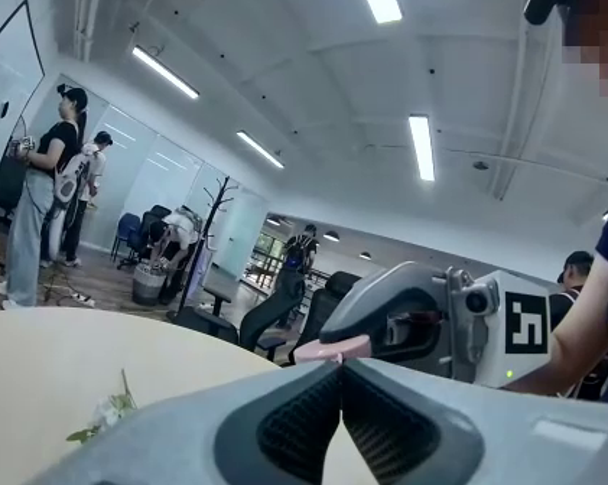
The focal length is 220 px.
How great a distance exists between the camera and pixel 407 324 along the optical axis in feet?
0.564

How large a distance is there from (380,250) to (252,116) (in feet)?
13.961

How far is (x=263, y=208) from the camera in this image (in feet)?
18.405

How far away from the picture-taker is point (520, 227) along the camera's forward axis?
263.5 cm

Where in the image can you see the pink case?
(334, 350)

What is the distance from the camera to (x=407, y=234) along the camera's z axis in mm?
3818

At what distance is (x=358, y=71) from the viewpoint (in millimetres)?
2467

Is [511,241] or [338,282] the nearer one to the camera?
[338,282]

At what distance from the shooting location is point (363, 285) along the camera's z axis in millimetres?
154

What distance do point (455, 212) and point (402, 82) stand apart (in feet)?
7.959

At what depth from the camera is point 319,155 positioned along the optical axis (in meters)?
5.168

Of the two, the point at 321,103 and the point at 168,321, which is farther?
the point at 321,103

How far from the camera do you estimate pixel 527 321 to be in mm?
114

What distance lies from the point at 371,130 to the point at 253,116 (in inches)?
95.50

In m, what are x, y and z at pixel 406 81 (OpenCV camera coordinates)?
(1.233, -2.107, 2.252)

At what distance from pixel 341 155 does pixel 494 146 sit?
3.130 meters

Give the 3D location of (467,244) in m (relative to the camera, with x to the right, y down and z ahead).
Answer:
(2.820, 0.013, 3.148)

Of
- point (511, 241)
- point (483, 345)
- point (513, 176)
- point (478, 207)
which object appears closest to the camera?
point (483, 345)
